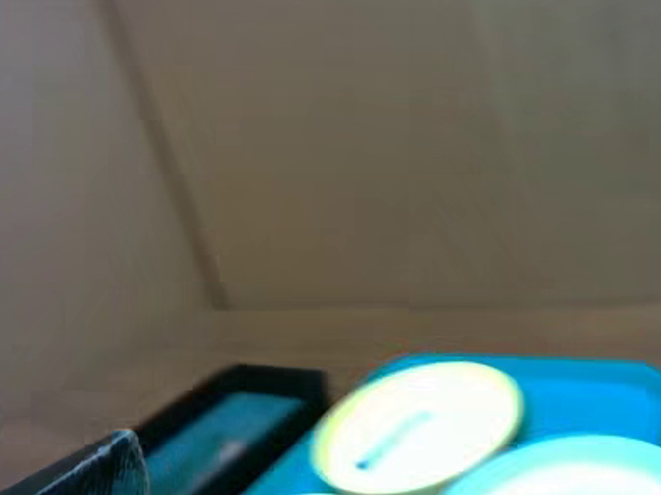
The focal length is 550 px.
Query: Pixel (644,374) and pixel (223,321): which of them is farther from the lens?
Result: pixel (223,321)
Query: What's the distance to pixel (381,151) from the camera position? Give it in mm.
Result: 750 mm
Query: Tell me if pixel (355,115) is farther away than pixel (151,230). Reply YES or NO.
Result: NO
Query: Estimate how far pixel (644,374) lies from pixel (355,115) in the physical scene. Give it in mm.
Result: 495 mm
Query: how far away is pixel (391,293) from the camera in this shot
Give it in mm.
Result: 827 mm
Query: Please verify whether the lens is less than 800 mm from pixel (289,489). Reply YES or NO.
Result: YES
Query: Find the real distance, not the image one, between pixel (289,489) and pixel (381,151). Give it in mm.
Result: 451 mm
